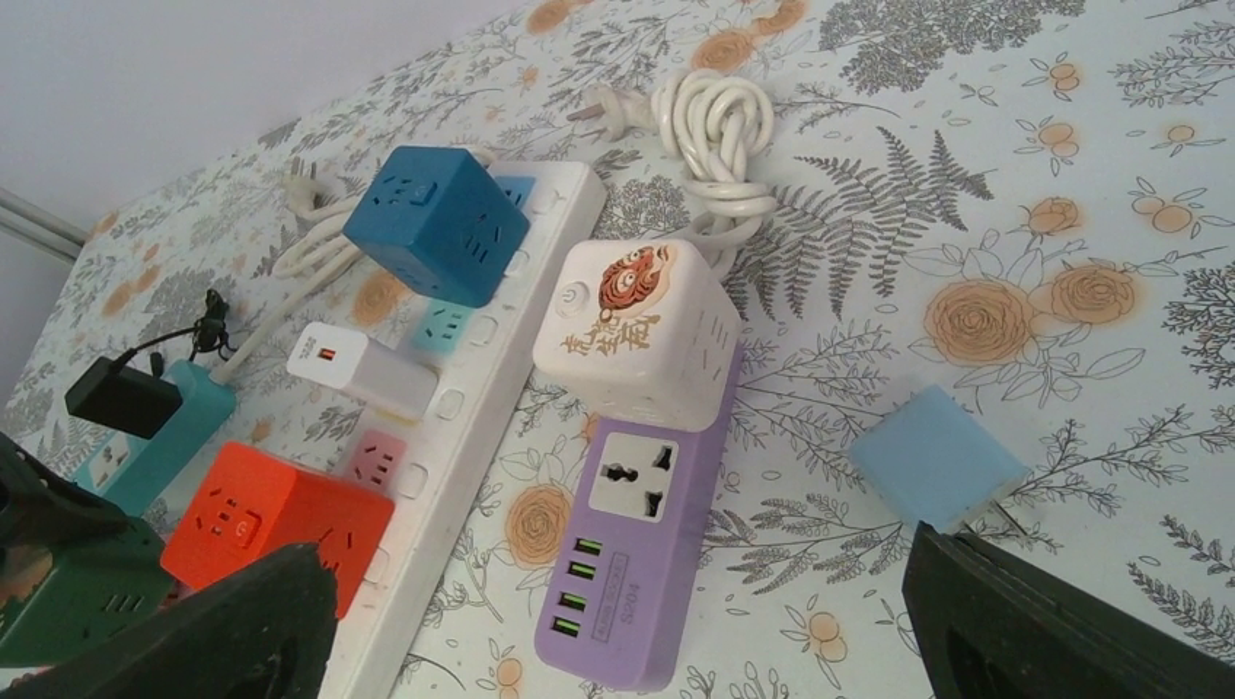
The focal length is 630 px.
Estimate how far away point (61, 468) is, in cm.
51.0
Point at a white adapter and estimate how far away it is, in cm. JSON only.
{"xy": [341, 357], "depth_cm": 29.1}
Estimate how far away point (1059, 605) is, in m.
0.070
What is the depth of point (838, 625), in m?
0.231
